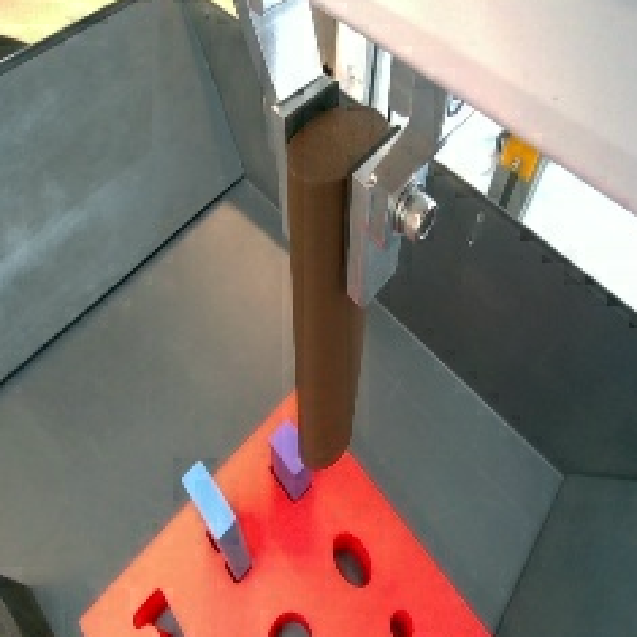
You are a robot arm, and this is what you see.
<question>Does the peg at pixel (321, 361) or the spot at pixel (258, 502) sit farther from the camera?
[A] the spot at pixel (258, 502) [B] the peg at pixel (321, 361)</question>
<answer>[A]</answer>
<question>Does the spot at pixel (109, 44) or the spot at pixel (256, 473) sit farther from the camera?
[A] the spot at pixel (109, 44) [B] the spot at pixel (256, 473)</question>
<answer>[A]</answer>
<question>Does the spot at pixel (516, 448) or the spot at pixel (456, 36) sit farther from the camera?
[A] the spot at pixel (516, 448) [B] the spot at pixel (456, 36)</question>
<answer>[A]</answer>
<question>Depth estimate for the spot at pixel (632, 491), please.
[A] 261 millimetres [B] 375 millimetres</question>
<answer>[B]</answer>
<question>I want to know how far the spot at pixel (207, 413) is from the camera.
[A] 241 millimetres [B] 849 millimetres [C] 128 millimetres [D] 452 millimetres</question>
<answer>[D]</answer>
